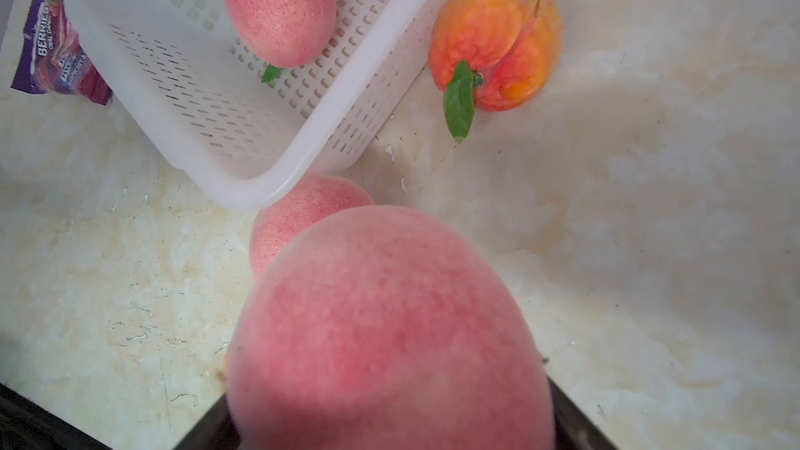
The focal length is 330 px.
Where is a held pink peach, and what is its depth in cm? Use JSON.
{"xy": [385, 349], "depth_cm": 6.3}
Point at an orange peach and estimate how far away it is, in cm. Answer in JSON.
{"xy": [491, 42], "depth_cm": 16.6}
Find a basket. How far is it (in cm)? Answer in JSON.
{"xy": [285, 182], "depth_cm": 14.8}
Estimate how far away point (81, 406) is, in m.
0.32
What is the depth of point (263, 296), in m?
0.08
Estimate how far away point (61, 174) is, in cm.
38.9
